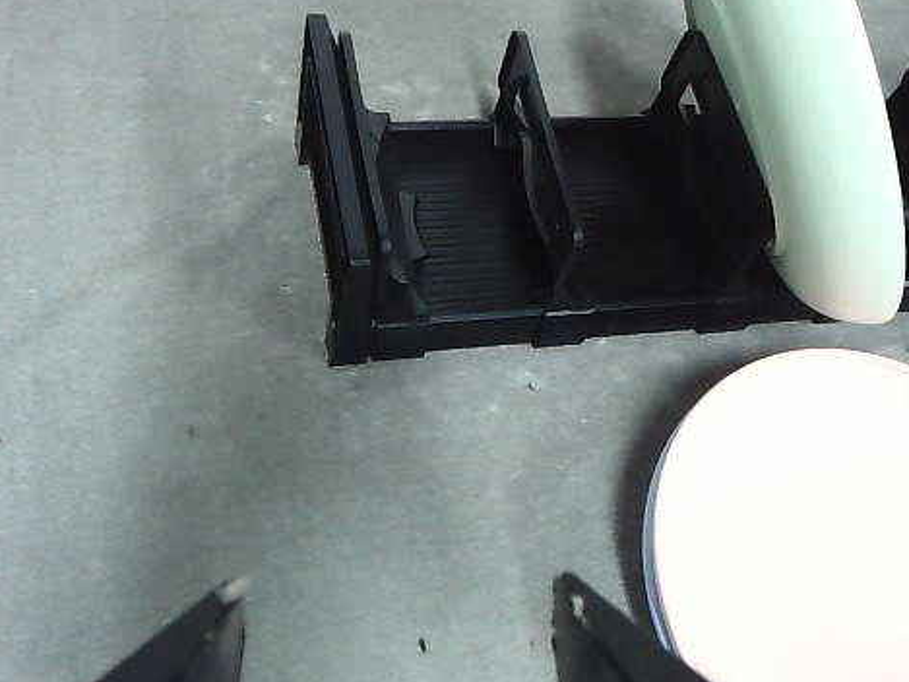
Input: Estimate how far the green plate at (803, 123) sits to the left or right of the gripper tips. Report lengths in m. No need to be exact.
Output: Looks like 0.12 m right.
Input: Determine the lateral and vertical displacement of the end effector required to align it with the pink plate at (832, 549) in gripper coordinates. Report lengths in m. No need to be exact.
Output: Go 0.18 m right and 0.12 m down.
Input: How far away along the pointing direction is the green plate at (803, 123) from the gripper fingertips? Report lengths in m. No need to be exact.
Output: Still 0.18 m.
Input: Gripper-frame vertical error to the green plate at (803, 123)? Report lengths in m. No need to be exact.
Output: About 0.05 m up.
